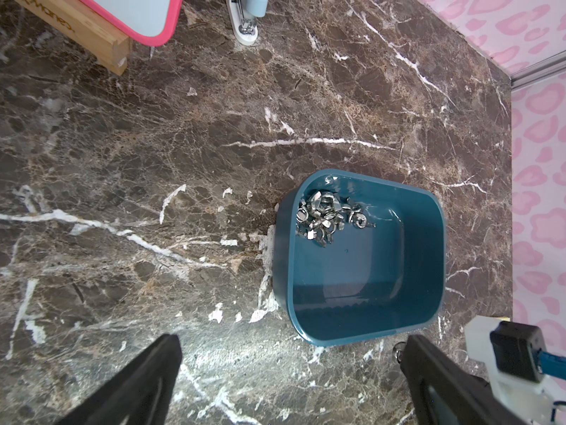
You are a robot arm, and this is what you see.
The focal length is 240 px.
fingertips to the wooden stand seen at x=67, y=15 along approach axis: 5.1in.
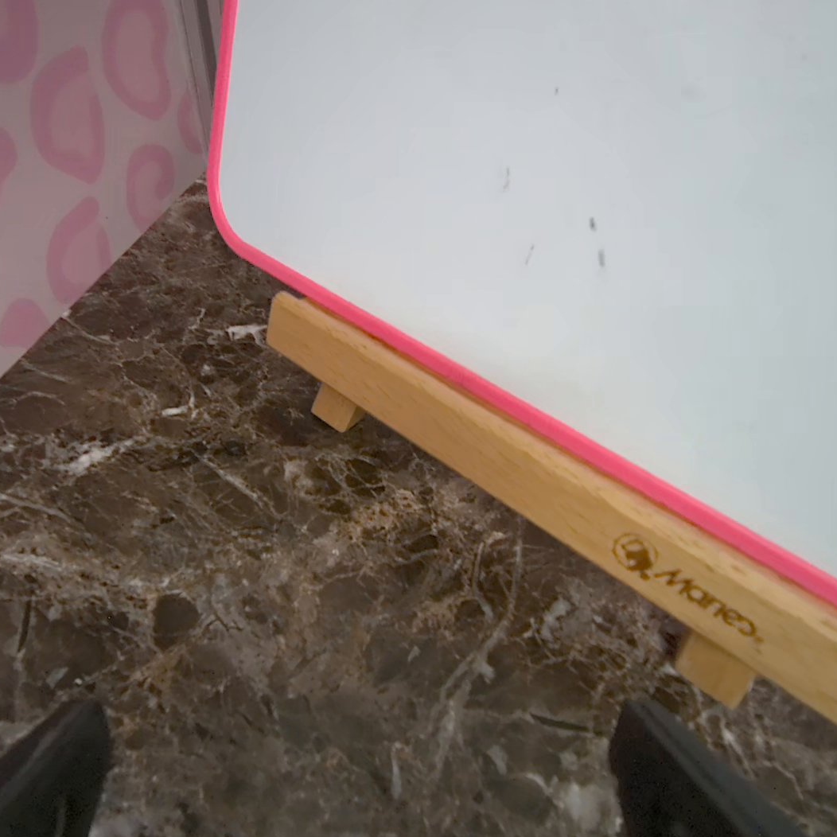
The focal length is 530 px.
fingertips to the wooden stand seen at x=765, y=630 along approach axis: 1.1in.
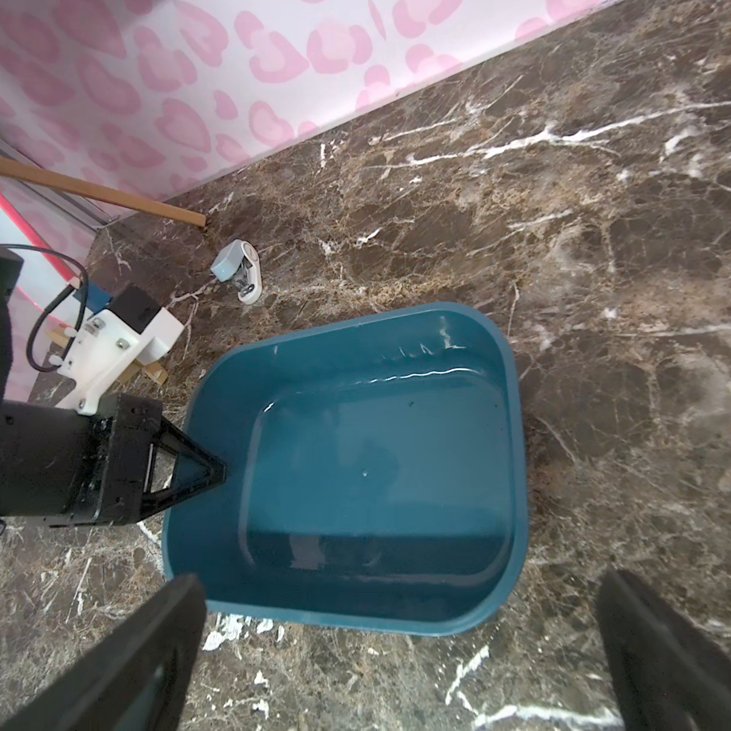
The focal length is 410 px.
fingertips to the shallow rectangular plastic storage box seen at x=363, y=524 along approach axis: 5.9in.
